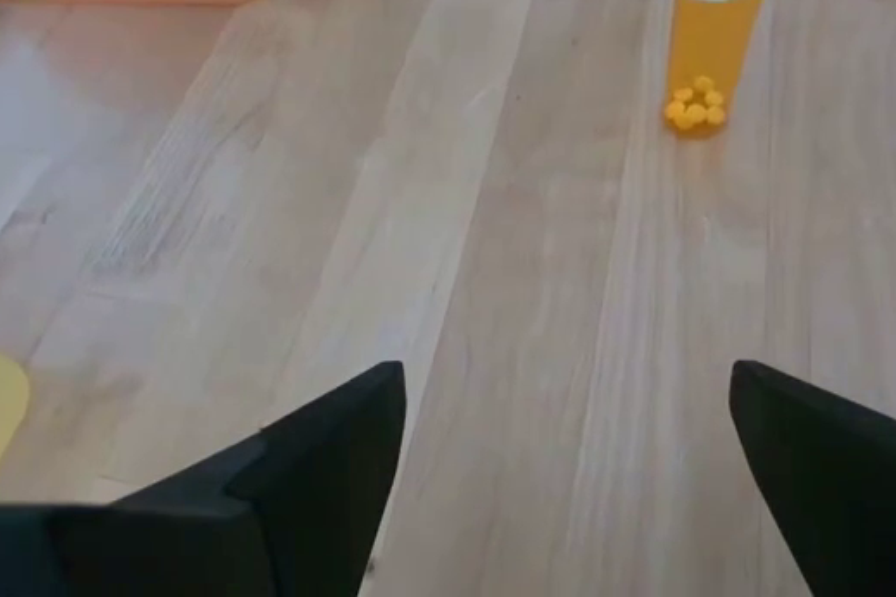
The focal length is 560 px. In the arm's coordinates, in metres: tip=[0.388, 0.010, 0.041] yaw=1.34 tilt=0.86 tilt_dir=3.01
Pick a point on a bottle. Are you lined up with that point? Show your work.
Bottle: pixel (717, 0)
Spot straight below the gripper: (579, 446)
Error right in the image: about 0.042 m
Error up in the image: about 0.097 m
Image right, in the arm's axes = (cos(yaw), sin(yaw)) = (cos(1.34), sin(1.34)) = (0.229, 0.973)
Image up, in the arm's axes = (-sin(yaw), cos(yaw)) = (-0.973, 0.229)
Move = error right * image right + error up * image up = 0.042 * (0.229, 0.973) + 0.097 * (-0.973, 0.229) = (-0.085, 0.063) m
New position = tip + move = (0.388, 0.010) + (-0.085, 0.063) = (0.303, 0.073) m
Distance to move = sqrt((-0.085)^2 + 0.063^2) = 0.106 m
Lined up (within 0.02 m)? 0.106 >= 0.02, so no
